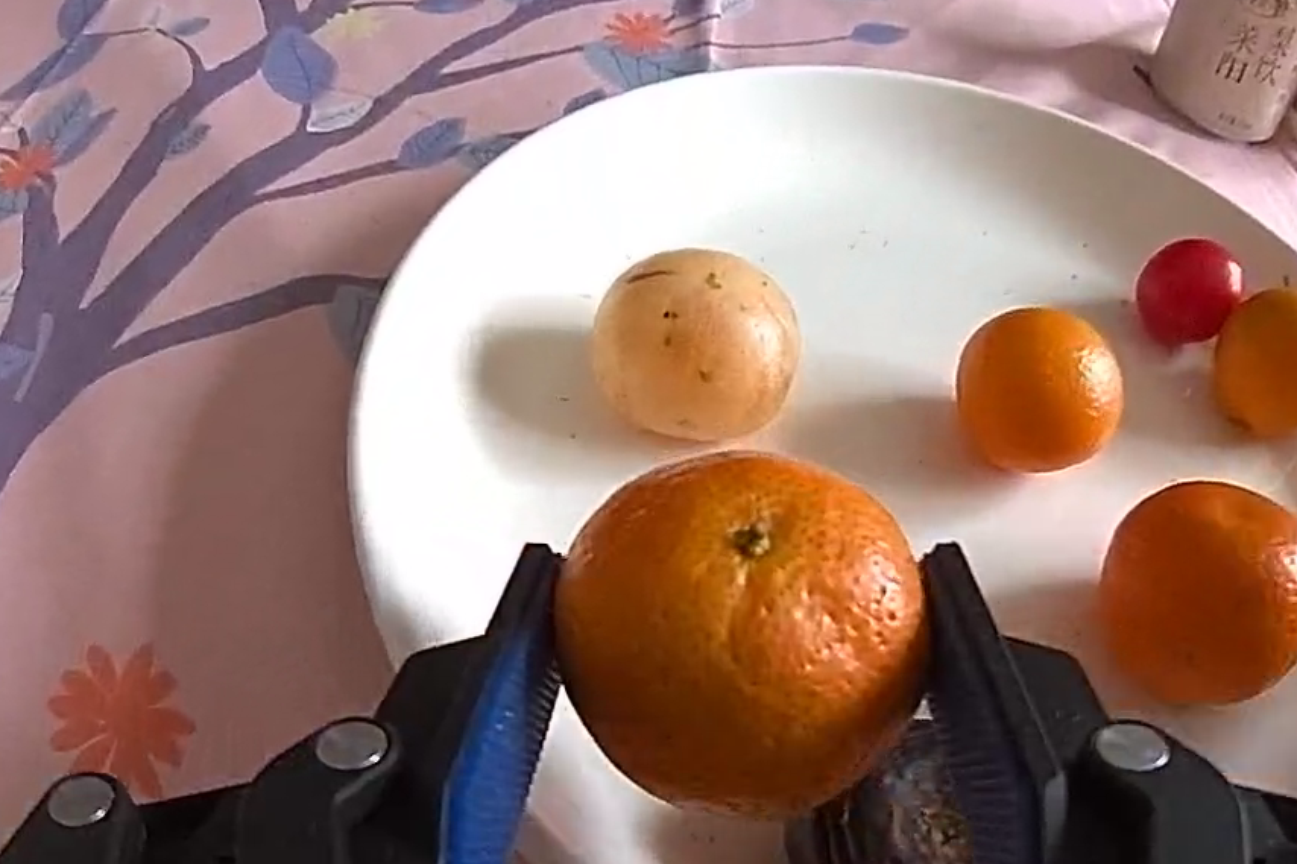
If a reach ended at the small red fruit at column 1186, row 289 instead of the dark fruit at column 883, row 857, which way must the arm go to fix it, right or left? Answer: left
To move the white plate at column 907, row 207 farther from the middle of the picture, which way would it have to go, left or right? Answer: right
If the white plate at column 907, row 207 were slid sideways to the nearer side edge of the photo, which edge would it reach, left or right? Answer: right
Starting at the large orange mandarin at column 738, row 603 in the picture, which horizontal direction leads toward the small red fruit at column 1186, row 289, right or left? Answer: right
